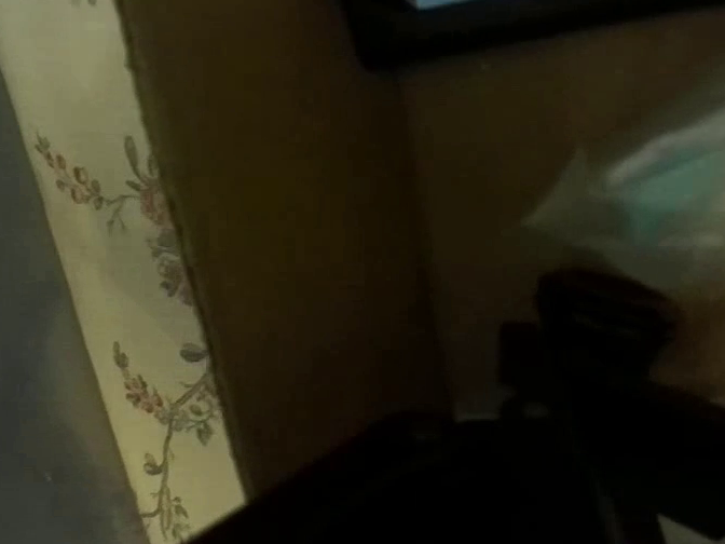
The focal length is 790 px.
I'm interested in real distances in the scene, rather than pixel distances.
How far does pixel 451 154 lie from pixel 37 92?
0.13 metres

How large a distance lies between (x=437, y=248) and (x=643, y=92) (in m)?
0.07

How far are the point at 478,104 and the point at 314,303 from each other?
3.03 inches

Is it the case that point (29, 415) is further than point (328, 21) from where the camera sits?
Yes

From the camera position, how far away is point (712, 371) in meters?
0.20

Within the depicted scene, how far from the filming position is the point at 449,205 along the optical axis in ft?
0.72

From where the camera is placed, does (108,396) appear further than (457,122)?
Yes

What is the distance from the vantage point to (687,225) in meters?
0.16

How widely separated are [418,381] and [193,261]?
0.09 m

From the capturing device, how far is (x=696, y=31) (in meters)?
0.18

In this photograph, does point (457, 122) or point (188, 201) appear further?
point (457, 122)

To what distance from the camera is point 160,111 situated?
134 millimetres

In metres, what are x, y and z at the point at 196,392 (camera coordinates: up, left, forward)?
(-0.038, 0.052, 0.253)

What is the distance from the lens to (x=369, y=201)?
19.6cm

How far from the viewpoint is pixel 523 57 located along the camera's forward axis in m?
0.20

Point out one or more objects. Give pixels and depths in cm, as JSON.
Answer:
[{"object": "cardboard box", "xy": [279, 186], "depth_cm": 16.2}]

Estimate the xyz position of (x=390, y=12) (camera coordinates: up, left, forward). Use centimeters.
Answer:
(6.4, -0.7, 19.4)

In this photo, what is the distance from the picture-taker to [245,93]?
15.5cm
